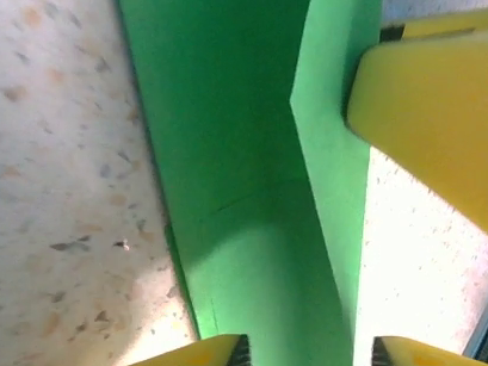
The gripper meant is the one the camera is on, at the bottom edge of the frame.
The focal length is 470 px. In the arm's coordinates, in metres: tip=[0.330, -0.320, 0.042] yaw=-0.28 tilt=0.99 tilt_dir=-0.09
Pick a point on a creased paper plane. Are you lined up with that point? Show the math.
Creased paper plane: at (245, 81)
Spot straight below the gripper: (217, 316)
Error right in the image ≈ 0.007 m
Error up in the image ≈ 0.053 m
Image right, in the arm's axes = (cos(yaw), sin(yaw)) = (cos(-0.28), sin(-0.28)) = (0.961, -0.276)
Image up, in the arm's axes = (-sin(yaw), cos(yaw)) = (0.276, 0.961)
Move = error right × image right + error up × image up = 0.007 × (0.961, -0.276) + 0.053 × (0.276, 0.961) = (0.021, 0.049) m
Target = tip + move = (0.330, -0.320) + (0.021, 0.049) = (0.351, -0.271) m
Length of the move = √(0.021² + 0.049²) = 0.053 m
Lined up (within 0.02 m)? 0.053 ≥ 0.02, so no
